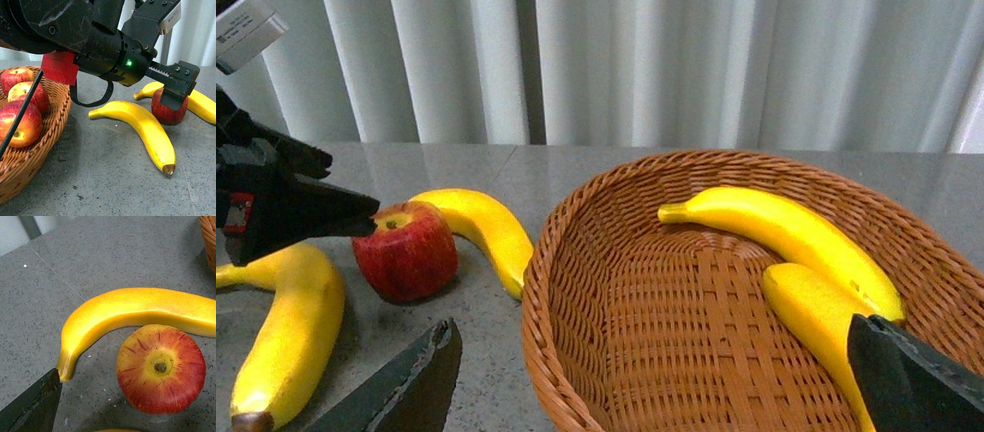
How far ahead along the tool axis is the apple @ (161, 368) from the TCP?
=> 0.9 inches
Is the tool tip left of the apple @ (161, 368)?
=> yes
How far forward is the banana @ (152, 309), measured from the fingertips along where the gripper points?
=> 3.6 inches
Which way should I jog the tool to line it up with the banana @ (152, 309), left or right?
=> right
